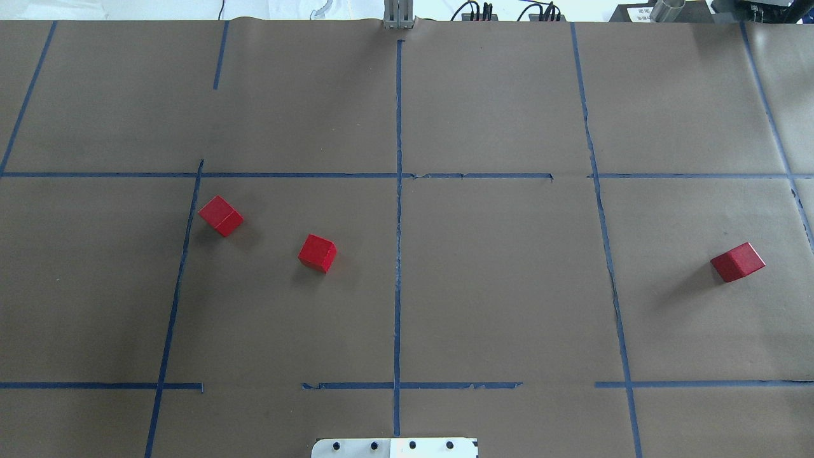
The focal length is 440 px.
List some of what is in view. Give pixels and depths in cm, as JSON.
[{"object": "red block", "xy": [317, 252], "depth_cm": 78.8}, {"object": "white central pedestal column", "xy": [341, 447], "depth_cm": 71.0}, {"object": "red block far left side", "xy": [226, 219], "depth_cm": 80.7}, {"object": "aluminium frame post", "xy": [397, 14], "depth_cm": 98.9}]
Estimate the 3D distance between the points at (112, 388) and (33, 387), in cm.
12.9
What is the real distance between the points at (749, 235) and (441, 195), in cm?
59.6
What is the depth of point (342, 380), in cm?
76.0
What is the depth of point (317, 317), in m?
0.80
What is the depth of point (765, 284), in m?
0.83
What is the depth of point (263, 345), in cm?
78.1
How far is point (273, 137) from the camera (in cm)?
93.0
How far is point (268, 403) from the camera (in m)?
0.74
